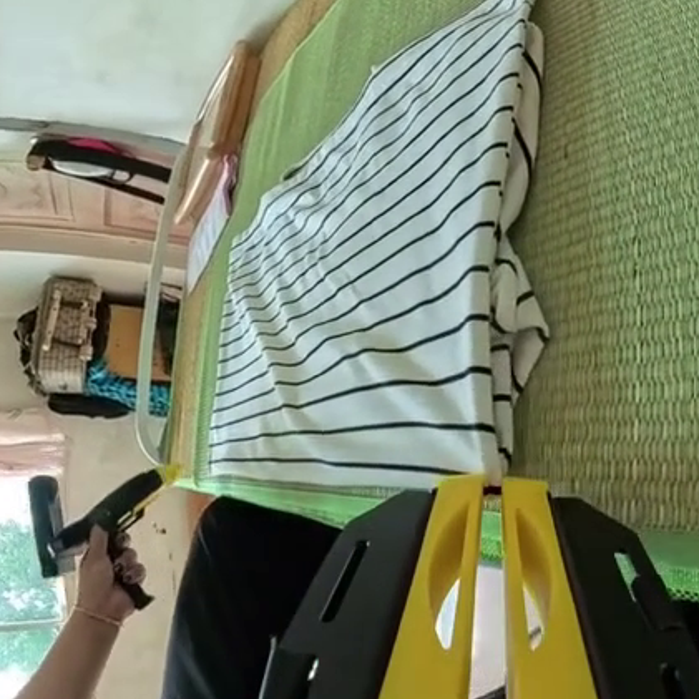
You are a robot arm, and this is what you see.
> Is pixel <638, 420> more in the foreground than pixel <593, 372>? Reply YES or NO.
YES
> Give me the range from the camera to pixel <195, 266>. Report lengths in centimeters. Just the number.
122
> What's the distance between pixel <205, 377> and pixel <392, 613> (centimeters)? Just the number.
92
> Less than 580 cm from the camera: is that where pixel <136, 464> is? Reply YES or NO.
YES
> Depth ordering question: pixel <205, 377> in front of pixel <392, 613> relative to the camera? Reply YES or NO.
NO
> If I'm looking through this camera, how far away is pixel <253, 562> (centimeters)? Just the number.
53
